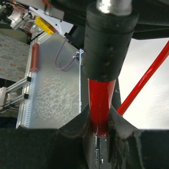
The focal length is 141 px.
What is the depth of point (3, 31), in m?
2.328
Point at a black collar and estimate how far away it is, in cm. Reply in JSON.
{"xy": [108, 43], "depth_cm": 5.5}
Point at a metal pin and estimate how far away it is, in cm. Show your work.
Position in the image: (114, 5)
Opposite edges: (96, 8), (131, 8)
Size in pixels = 131 - 96 = 35 px
Real size ~ 1.3 cm
Distance from the camera = focal length * real size / size in pixels = 141 * 1.3 / 35 = 5.2 cm
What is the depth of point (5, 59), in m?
2.036
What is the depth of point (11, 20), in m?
1.289
